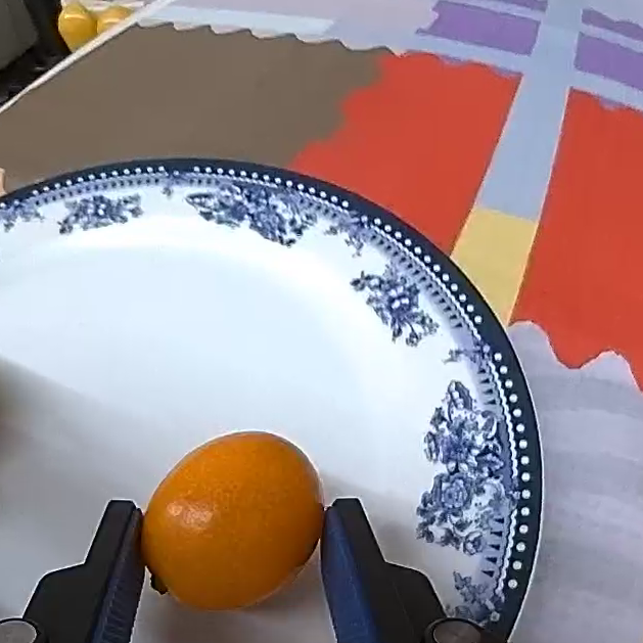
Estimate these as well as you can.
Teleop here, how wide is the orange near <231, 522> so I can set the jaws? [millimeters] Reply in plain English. The orange near <231, 522> is approximately 36 mm in width.
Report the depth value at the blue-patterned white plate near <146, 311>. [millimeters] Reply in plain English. From the look of it, the blue-patterned white plate near <146, 311> is 189 mm from the camera.
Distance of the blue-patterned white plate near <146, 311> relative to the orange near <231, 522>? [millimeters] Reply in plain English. As the crow flies, the orange near <231, 522> to the blue-patterned white plate near <146, 311> is 95 mm.
